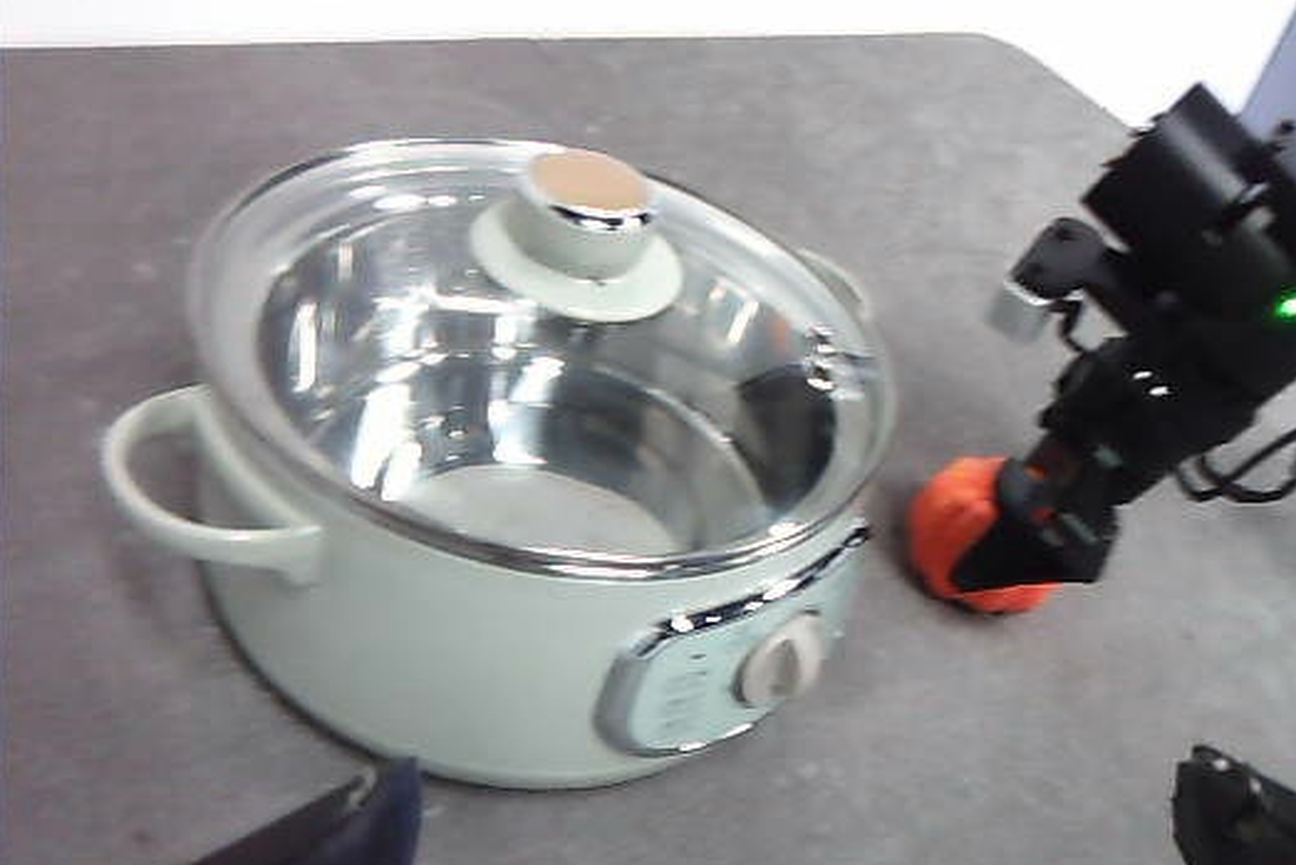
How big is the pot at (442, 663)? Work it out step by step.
Real span ~ 24.4 cm
Edges: (185, 308), (844, 620)
Span in pixels = sqrt((844 - 185)**2 + (620 - 308)**2) = 729 px
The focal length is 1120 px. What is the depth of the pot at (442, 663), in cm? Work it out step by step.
Distance from the camera = focal length * real span / span in pixels = 1120 * 24.4 / 729 = 37.5 cm
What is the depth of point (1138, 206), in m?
0.432
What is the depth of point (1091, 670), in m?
0.566
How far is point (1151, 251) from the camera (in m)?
0.438
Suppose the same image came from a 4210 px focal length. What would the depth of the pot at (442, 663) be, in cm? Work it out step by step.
Distance from the camera = focal length * real span / span in pixels = 4210 * 24.4 / 729 = 140.9 cm
